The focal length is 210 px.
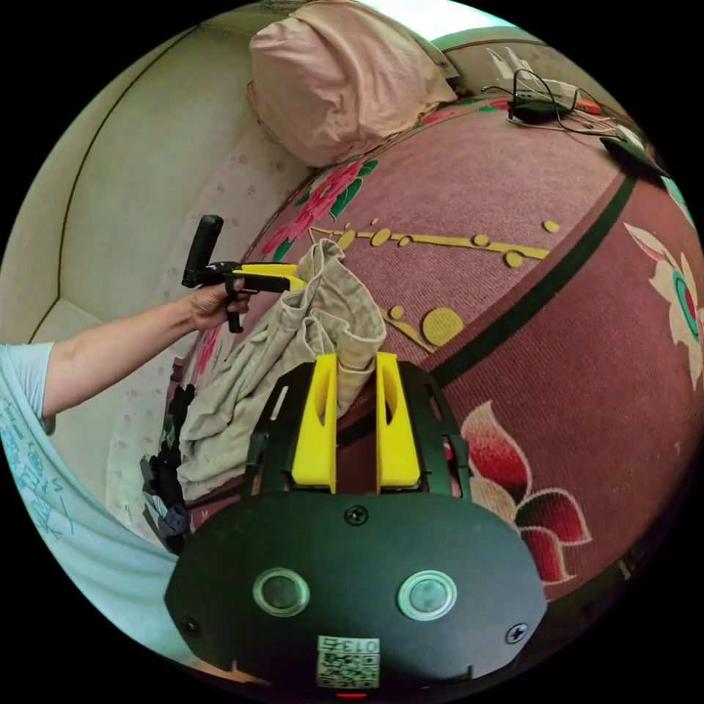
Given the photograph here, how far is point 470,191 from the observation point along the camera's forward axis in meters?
0.177

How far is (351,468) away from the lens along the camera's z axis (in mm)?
172

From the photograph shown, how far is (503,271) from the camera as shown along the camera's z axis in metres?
0.134

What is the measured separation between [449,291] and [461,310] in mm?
23

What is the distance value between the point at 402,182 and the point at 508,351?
353 mm

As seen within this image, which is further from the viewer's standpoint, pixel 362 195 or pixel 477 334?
pixel 362 195

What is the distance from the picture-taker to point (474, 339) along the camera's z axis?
140 mm

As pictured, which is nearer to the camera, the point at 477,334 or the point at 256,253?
the point at 477,334

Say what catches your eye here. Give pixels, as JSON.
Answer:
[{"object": "pink pillow", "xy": [345, 73]}, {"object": "shirt", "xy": [293, 345]}]

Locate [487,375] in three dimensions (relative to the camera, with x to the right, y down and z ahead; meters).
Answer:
(0.093, 0.012, 0.127)

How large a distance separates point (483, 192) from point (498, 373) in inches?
8.32

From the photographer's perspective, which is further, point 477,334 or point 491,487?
point 477,334

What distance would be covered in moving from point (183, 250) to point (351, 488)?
2094mm

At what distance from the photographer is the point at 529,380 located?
0.106 meters

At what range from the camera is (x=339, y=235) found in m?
0.357

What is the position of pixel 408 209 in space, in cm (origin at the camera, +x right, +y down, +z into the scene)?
(7.7, -20.9, 24.1)

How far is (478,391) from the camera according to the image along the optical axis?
12.8 centimetres

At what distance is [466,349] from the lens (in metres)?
0.142
